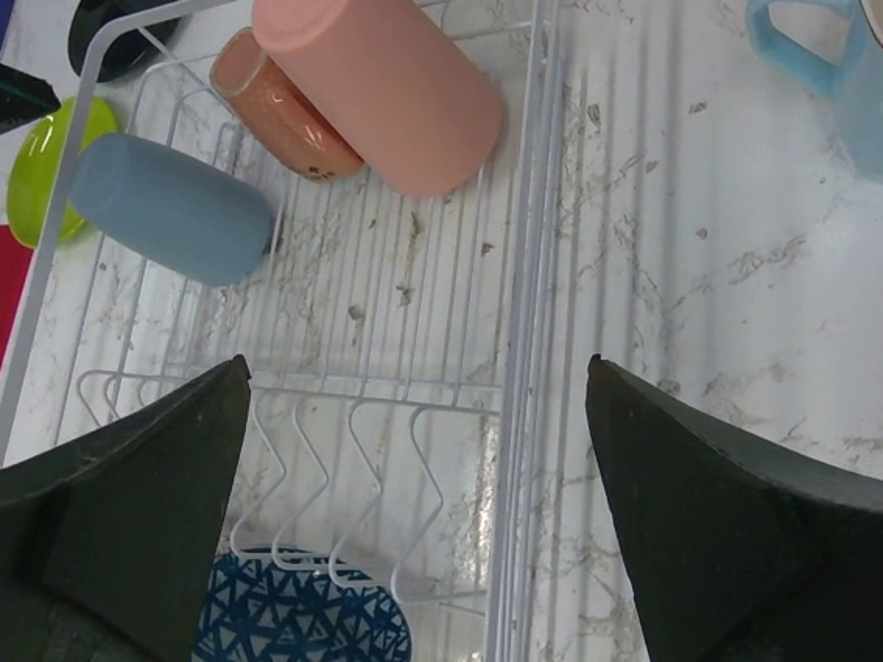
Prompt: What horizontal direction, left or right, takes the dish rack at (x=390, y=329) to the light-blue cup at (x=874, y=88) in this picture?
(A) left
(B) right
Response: B

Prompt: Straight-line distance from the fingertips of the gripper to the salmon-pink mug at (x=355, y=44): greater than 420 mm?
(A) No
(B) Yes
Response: A

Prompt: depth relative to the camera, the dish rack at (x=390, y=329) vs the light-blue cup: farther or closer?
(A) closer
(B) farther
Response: B

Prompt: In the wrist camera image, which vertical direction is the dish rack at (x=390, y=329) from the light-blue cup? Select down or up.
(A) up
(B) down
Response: B

